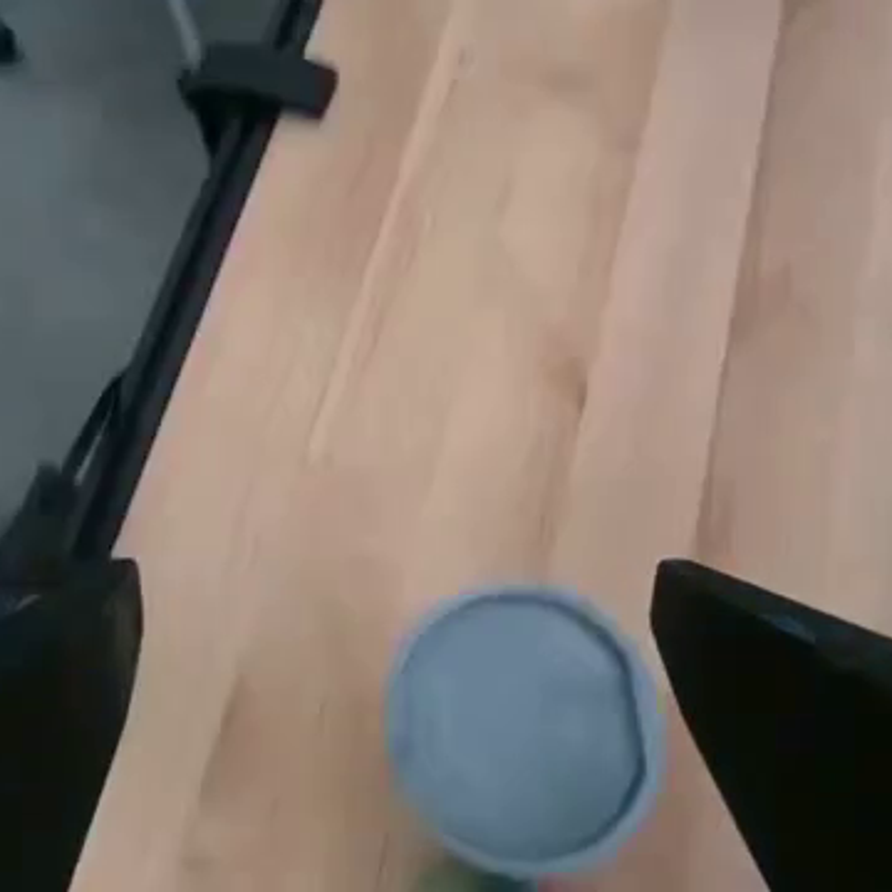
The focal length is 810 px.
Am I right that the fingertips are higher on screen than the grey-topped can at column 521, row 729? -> yes
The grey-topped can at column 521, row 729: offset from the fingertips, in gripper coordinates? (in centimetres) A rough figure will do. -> right: 3 centimetres, down: 7 centimetres, forward: 5 centimetres
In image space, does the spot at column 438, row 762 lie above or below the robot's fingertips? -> below
